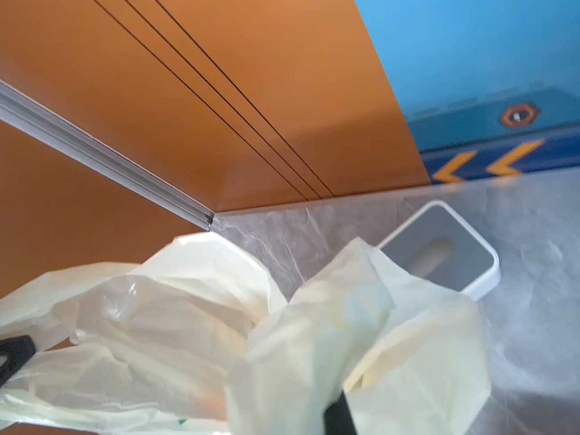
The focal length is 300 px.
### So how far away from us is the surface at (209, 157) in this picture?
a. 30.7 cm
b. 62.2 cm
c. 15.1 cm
b

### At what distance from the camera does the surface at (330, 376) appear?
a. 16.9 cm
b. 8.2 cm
b

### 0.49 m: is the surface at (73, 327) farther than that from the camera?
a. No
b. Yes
a

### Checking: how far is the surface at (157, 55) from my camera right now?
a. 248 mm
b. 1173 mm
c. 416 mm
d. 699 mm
c

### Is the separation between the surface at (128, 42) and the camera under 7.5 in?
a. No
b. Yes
a

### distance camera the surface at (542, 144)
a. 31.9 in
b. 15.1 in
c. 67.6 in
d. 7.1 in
b

